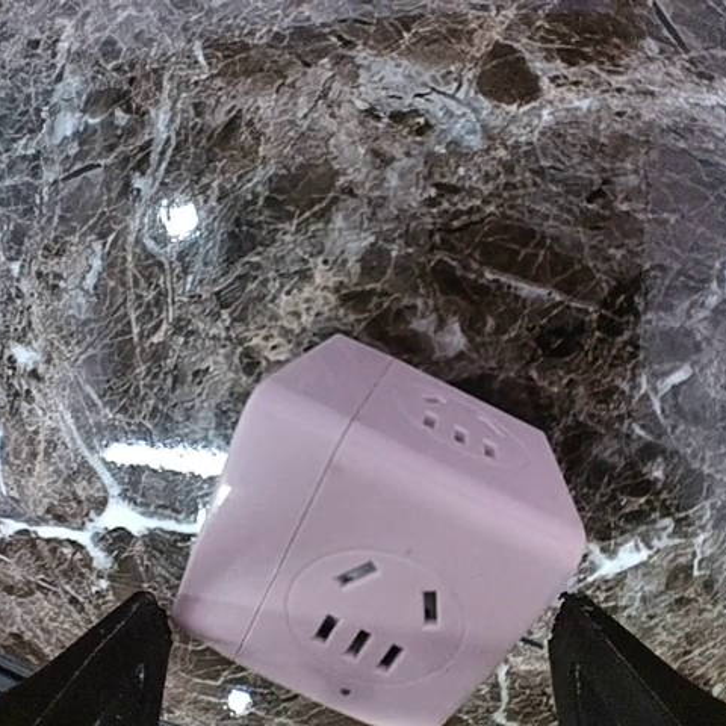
**Question:** Check whether the plug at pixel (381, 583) sits less than 10mm away from the jaw tips. Return a boolean.
**Answer:** false

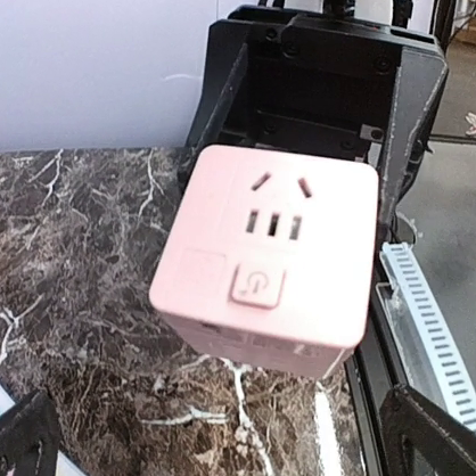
**Question:** Check whether the cube sits less than 20mm away from the jaw tips. Return a boolean.
**Answer:** false

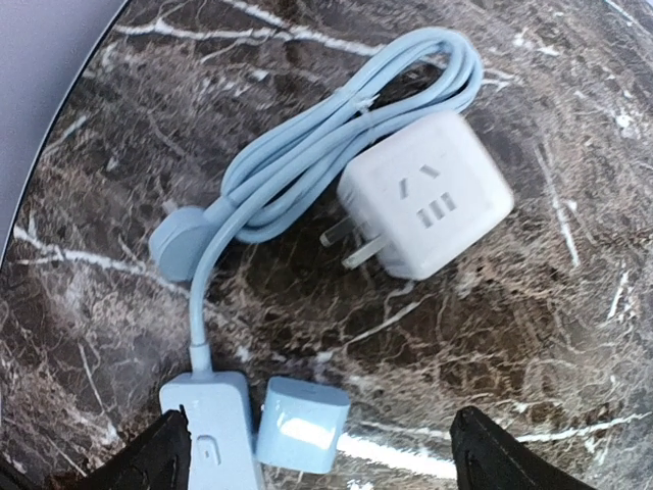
**Question:** Check whether the small blue cube sits less than 140mm away from the jaw tips. Return a boolean.
**Answer:** true

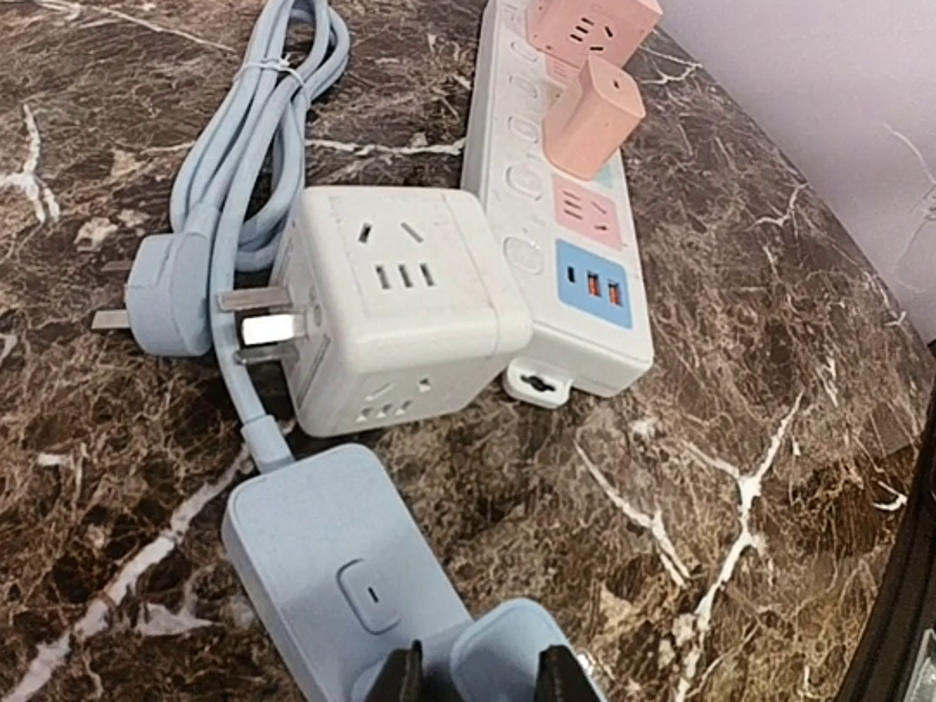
**Question:** Check whether the white cube adapter at pixel (393, 306) sits less than 60mm away from the jaw tips. Return a boolean.
**Answer:** false

